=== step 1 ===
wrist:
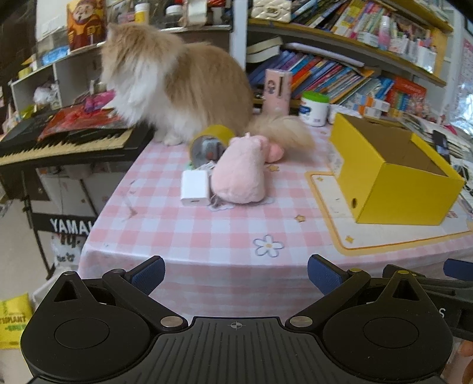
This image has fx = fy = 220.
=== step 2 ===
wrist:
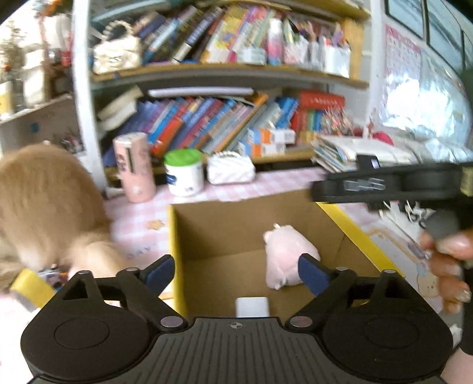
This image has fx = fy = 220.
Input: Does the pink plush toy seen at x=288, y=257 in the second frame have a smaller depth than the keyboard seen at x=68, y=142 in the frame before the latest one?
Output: Yes
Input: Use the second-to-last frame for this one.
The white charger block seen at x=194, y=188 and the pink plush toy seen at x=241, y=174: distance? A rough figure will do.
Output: ~77 millimetres
